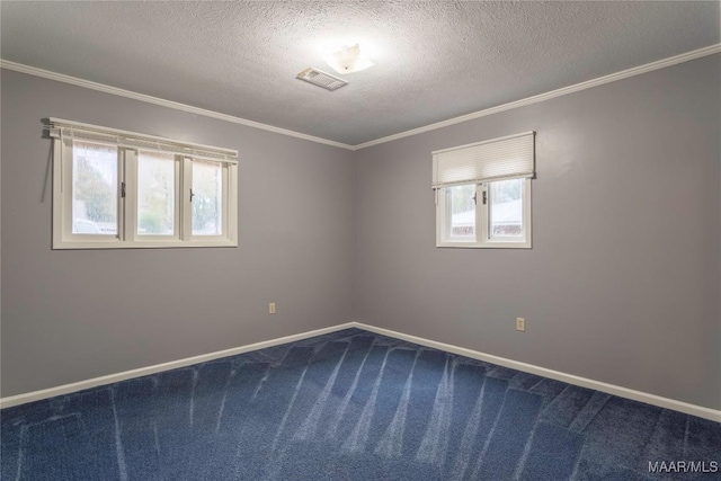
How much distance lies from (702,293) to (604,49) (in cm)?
177

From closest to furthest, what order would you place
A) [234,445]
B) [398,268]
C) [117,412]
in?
[234,445]
[117,412]
[398,268]

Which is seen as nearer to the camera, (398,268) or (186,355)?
(186,355)

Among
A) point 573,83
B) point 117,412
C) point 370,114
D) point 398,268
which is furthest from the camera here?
point 398,268

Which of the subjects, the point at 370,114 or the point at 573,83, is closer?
the point at 573,83

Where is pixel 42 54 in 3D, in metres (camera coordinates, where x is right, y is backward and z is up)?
(-2.17, -2.53, 1.27)

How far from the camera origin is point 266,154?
163 inches

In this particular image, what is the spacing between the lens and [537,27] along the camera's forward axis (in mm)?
2232

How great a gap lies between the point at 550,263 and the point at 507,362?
101 cm

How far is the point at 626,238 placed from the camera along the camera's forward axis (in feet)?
9.22

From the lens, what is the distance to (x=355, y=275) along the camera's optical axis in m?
5.02

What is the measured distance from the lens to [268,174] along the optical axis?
4.14m

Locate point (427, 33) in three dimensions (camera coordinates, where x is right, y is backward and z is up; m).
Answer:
(0.41, -2.29, 1.28)

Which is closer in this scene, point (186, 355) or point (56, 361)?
point (56, 361)

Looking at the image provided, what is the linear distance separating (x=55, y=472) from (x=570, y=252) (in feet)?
12.1

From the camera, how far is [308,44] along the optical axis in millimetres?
2412

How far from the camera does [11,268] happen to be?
266 centimetres

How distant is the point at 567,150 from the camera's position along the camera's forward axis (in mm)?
3127

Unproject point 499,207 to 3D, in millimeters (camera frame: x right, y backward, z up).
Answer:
(1368, -3645, 321)

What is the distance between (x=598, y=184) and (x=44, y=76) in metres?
4.33

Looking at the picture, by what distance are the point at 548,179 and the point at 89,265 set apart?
12.8ft

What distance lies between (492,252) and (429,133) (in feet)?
4.98

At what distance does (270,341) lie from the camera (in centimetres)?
410
